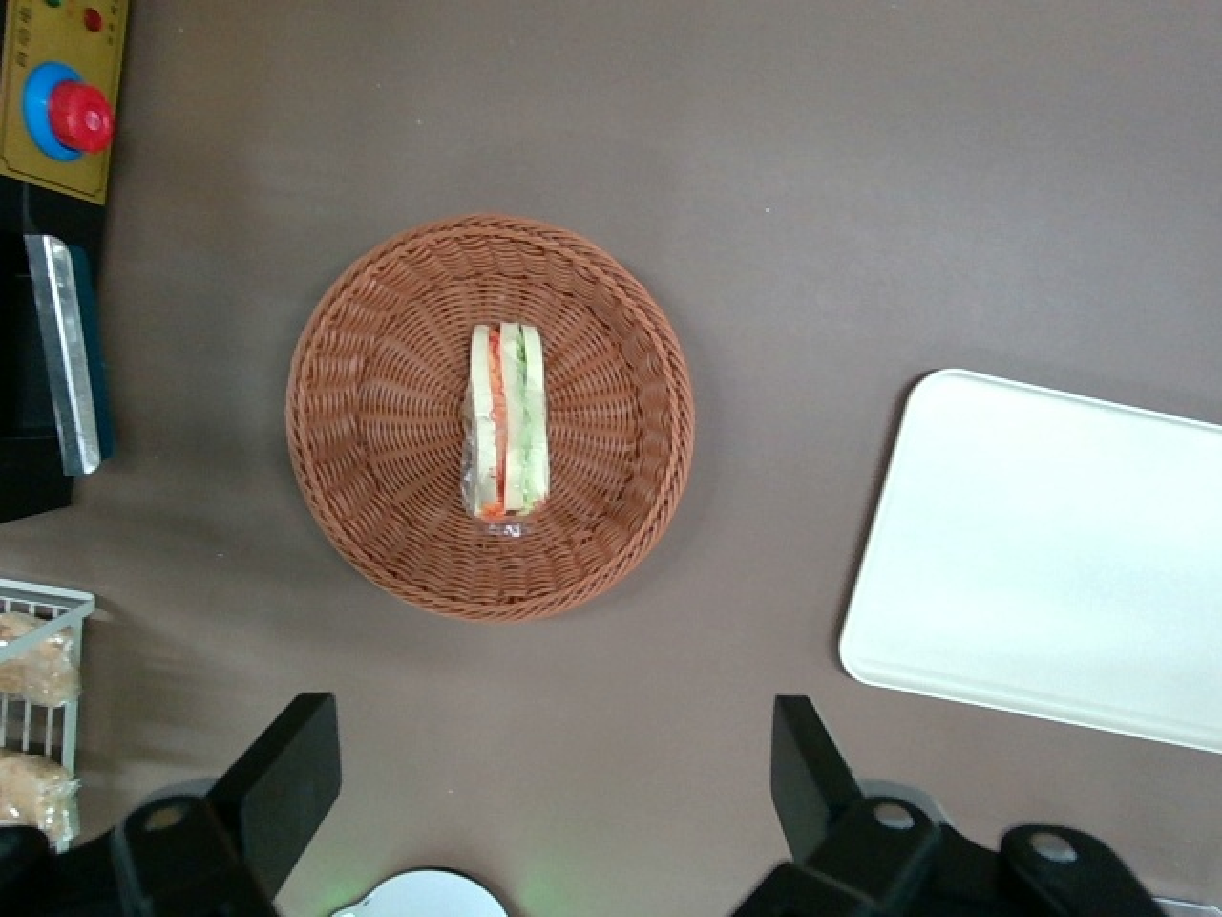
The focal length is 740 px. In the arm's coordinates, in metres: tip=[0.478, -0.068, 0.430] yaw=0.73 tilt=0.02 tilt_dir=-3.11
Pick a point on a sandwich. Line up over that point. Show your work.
Sandwich: at (505, 419)
Where the gripper would land: (604, 452)
Gap right in the image ≈ -0.065 m
Gap up in the image ≈ 0.034 m
Image right, in the arm's axes = (cos(yaw), sin(yaw)) = (cos(0.73), sin(0.73)) = (0.745, 0.667)
Image up, in the arm's axes = (-sin(yaw), cos(yaw)) = (-0.667, 0.745)
Move = gap right × image right + gap up × image up = -0.065 × (0.745, 0.667) + 0.034 × (-0.667, 0.745) = (-0.071, -0.018) m
New position = tip + move = (0.478, -0.068) + (-0.071, -0.018) = (0.407, -0.086) m
Length of the move = √((-0.071)² + (-0.018)²) = 0.073 m
Lined up before moving (within 0.02 m)? 0.073 ≥ 0.02, so no
